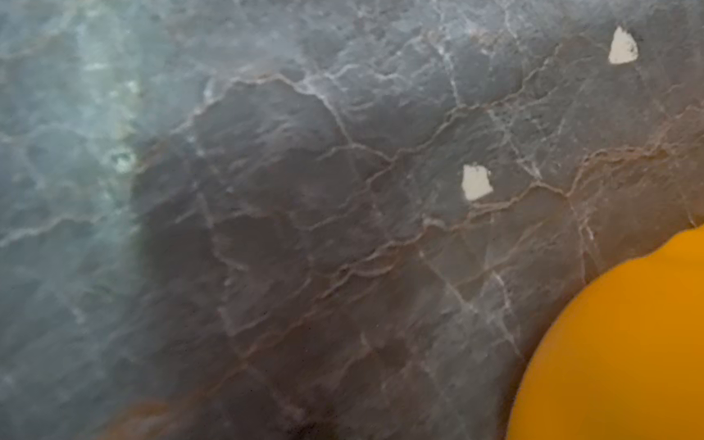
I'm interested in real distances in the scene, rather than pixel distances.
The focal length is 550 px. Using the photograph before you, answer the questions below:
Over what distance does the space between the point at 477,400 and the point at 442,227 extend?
0.03 m

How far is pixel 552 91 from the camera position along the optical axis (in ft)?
0.37

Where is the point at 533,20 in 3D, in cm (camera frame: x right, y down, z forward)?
(3.8, -4.0, 11.0)

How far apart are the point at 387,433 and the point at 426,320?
0.066 feet

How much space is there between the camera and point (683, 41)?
11.8cm

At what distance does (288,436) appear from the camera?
0.11 meters

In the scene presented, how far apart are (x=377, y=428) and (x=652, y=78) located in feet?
0.31

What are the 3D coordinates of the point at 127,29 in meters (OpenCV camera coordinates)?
(-0.034, -0.029, 0.097)

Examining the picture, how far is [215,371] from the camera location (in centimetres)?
10.5

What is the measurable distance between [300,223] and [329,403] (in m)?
0.03

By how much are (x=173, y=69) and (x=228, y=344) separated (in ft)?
0.14

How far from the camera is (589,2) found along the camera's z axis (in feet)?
0.37

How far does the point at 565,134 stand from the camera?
0.11m

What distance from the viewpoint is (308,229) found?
10.5 cm

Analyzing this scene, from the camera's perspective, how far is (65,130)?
9.7 centimetres

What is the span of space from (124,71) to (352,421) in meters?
0.07

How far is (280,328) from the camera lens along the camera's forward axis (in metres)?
0.11

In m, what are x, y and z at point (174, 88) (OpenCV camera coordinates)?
(-0.027, -0.021, 0.099)
